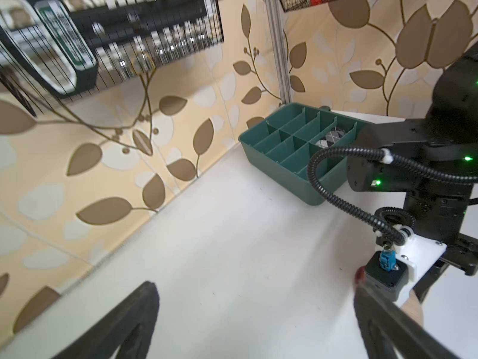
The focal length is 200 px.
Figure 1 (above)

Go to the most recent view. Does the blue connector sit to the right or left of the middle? Right
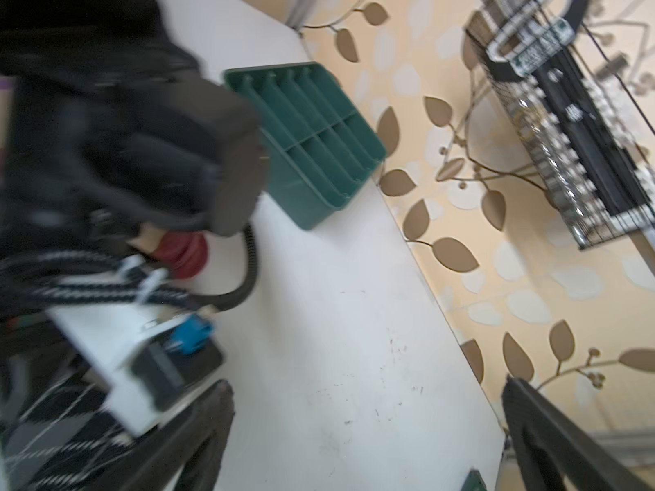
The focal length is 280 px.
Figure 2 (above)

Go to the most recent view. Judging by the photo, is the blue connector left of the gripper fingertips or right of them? Left
